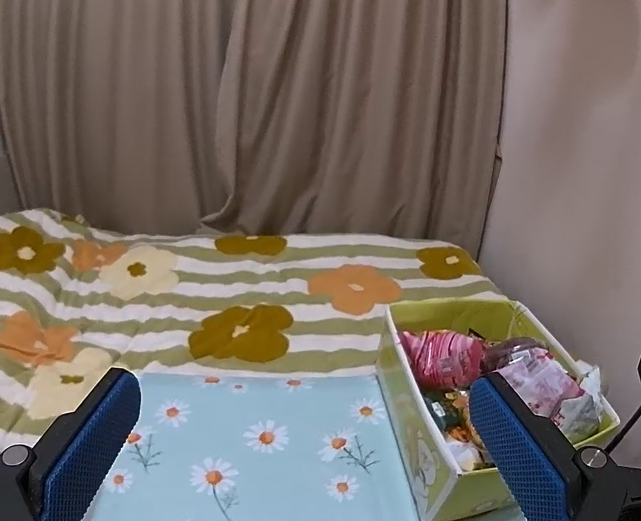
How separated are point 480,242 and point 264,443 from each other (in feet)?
4.717

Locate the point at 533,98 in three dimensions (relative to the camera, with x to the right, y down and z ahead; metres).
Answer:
(0.789, -0.594, 1.200)

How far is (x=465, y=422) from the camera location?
1.375 ft

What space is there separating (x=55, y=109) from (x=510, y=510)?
74.53 inches

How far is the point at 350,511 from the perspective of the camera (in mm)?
394

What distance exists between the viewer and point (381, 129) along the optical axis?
4.897 ft

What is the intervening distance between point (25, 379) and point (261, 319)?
2.112 feet

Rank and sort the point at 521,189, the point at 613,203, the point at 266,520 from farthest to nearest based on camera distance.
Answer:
the point at 521,189 > the point at 613,203 > the point at 266,520

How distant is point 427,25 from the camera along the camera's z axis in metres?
1.314

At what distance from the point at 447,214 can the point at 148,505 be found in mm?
1583

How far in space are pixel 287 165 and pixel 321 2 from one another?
66.0cm

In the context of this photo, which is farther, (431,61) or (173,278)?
(431,61)

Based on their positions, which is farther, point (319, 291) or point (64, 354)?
point (319, 291)

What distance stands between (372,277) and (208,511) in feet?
3.241

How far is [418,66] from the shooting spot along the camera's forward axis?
4.596 ft

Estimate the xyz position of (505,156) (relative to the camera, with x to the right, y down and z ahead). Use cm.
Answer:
(75.6, -42.0, 143.1)

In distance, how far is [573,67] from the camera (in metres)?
0.959

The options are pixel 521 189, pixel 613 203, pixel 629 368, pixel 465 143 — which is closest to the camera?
pixel 629 368

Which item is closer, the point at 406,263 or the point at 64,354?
the point at 64,354

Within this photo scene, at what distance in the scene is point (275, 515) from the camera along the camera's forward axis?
0.383 meters

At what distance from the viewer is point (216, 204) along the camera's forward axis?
1607 mm

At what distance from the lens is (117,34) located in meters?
1.225

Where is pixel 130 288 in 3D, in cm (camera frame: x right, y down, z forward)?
(-59.2, 8.7, 112.4)
